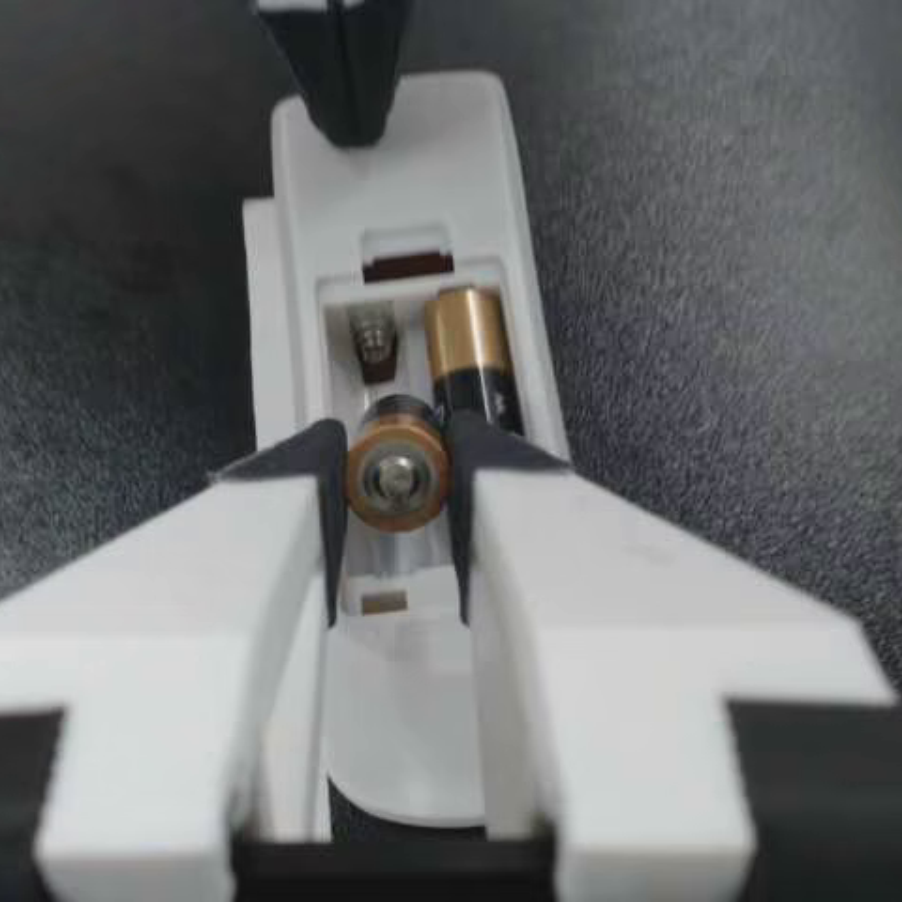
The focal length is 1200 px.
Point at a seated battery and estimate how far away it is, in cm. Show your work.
Location: (472, 367)
Endpoints: (431, 369), (509, 357)
Apparent size = sqrt((509 - 431)^2 + (369 - 357)^2) = 79 px
Physical size ≈ 1.3 cm
Distance = focal length * physical size / apparent size = 1200 * 1.3 / 79 = 19.7 cm
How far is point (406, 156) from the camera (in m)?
0.215
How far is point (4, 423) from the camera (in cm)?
22.7
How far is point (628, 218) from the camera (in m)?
0.237
